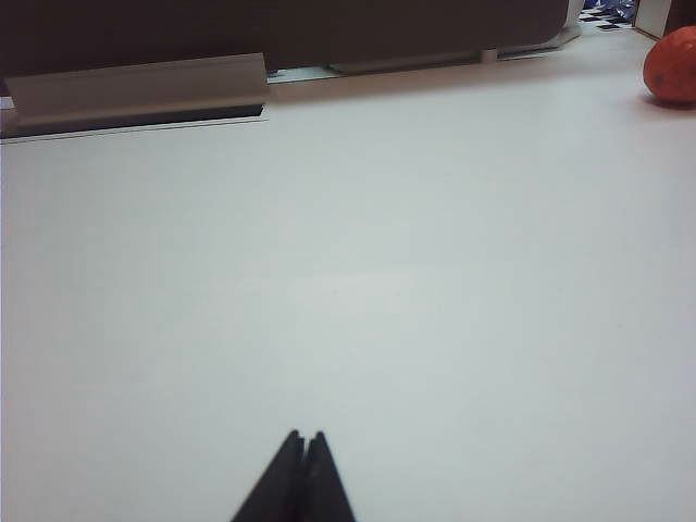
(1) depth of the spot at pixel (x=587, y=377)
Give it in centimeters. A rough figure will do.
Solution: ~25 centimeters
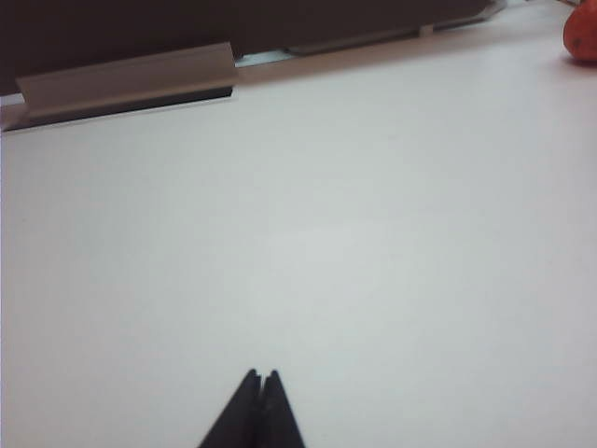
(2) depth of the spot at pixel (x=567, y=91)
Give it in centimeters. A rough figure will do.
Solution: ~46 centimeters
